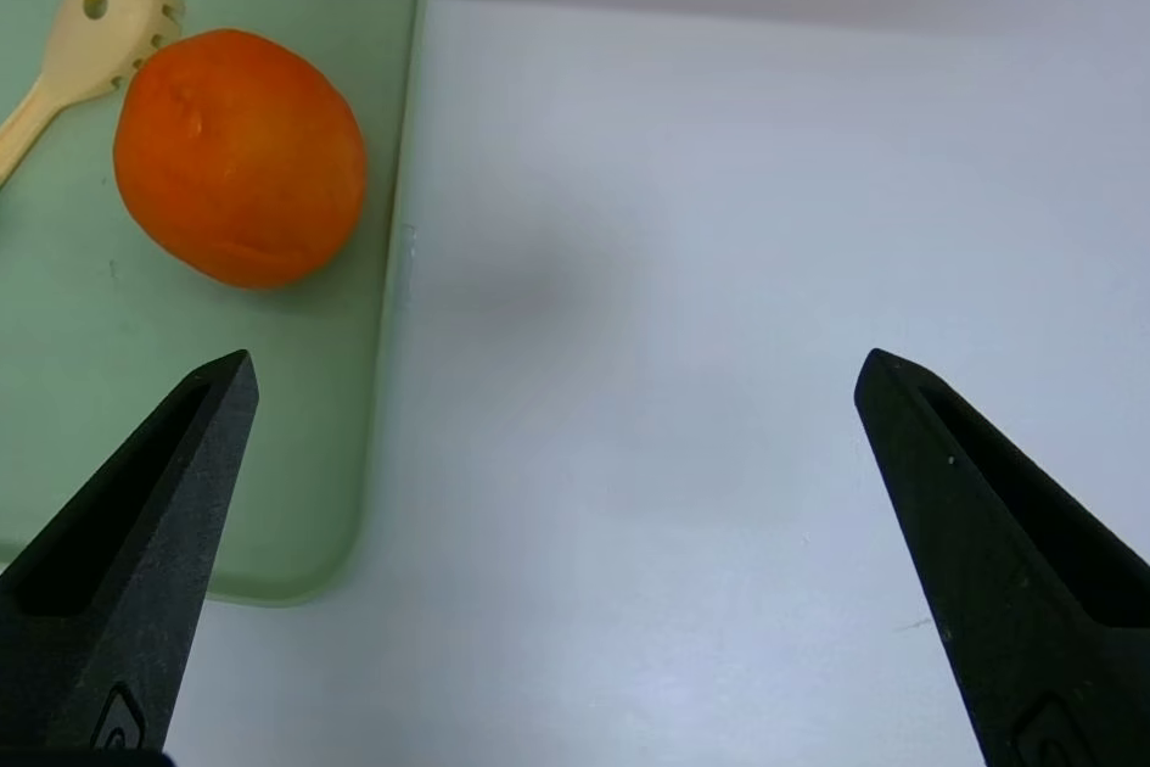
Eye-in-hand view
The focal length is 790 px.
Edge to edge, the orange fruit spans 2.9 inches.
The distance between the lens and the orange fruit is 8.5 inches.
